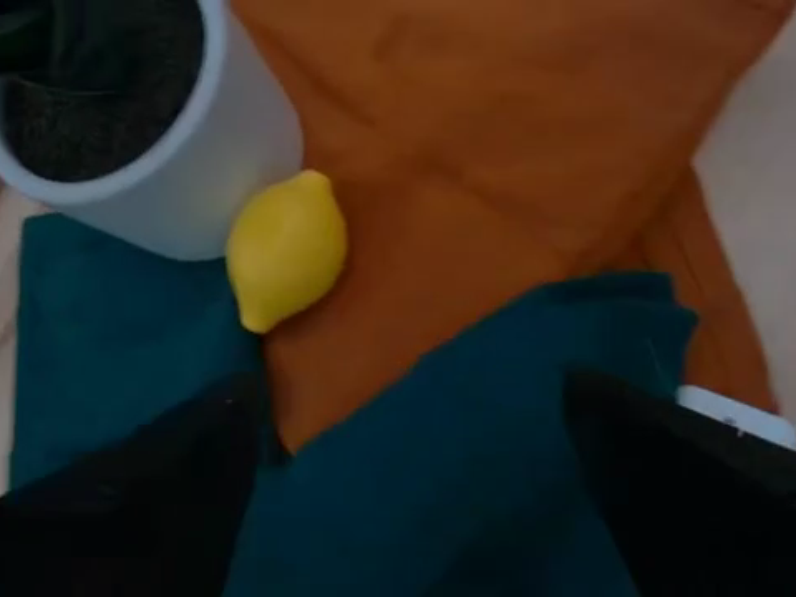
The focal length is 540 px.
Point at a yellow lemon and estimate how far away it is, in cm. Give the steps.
Position in the image: (287, 251)
Opposite edges: (227, 273), (346, 230)
Apparent span = sqrt((346 - 227)^2 + (273 - 230)^2) = 127 px
True span: about 4.7 cm
Distance from the camera = focal length * true span / apparent span = 540 * 4.7 / 127 = 20.0 cm
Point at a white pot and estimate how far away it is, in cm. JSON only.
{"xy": [165, 150], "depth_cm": 16.5}
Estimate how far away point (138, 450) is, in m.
0.069
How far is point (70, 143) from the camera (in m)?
0.178
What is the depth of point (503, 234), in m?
0.191
